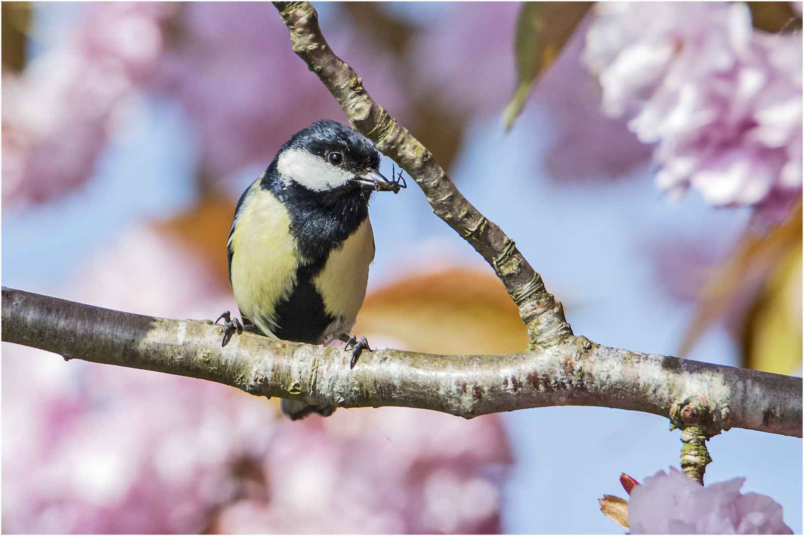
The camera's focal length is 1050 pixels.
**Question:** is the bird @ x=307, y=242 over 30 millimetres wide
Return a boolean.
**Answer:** true

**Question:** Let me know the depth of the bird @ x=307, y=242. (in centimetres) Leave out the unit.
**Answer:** 36.7

